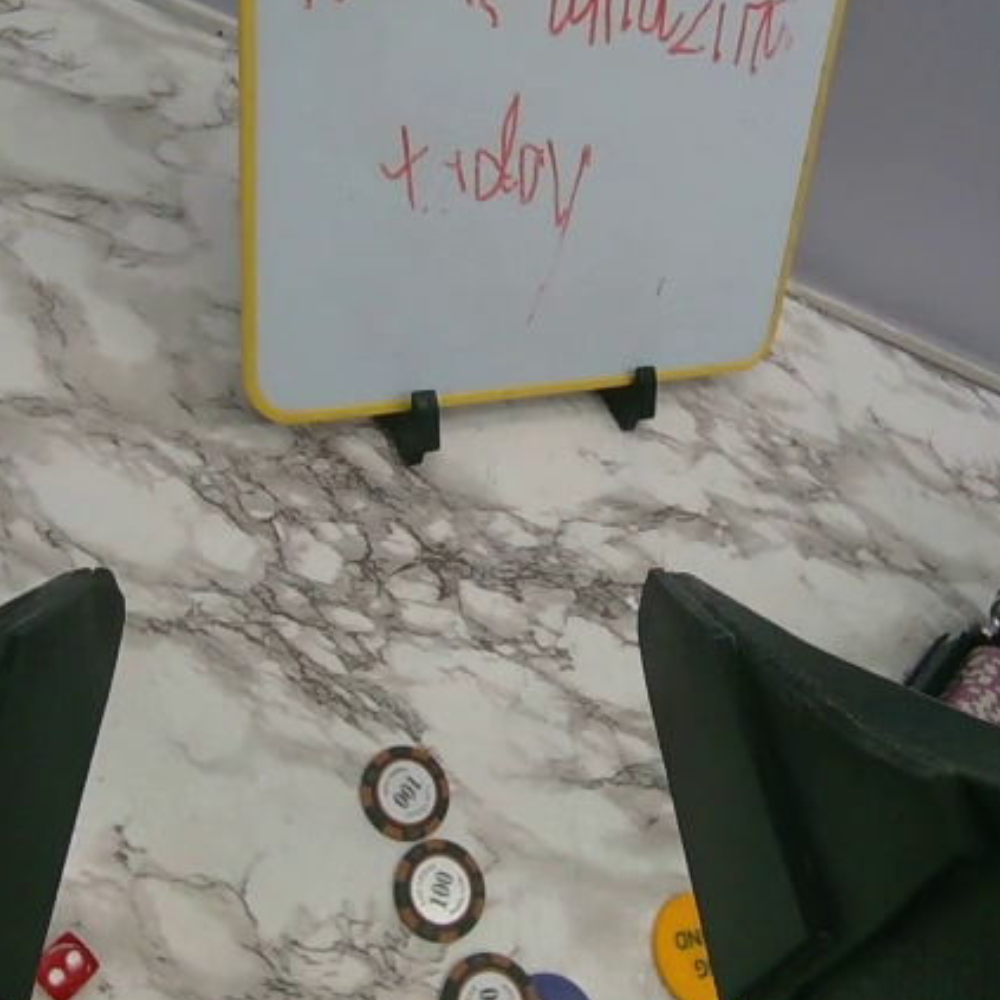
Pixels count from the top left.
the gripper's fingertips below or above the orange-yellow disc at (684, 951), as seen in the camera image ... Above
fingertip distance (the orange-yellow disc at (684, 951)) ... 0.34 m
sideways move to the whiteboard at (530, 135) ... Right 0.06 m
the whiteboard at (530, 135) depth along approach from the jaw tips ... 0.34 m
